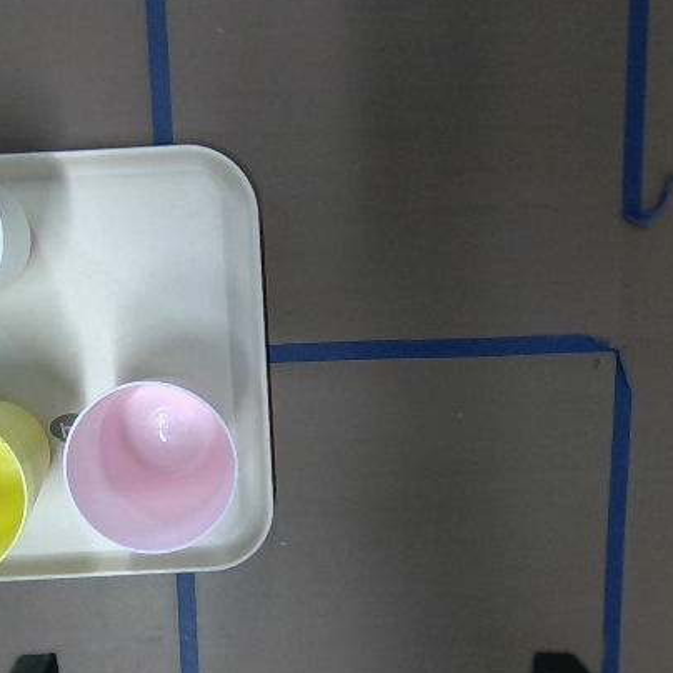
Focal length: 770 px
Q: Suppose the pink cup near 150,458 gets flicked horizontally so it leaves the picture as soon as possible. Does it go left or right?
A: left
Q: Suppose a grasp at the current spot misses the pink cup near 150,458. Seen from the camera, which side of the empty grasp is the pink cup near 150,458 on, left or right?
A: left
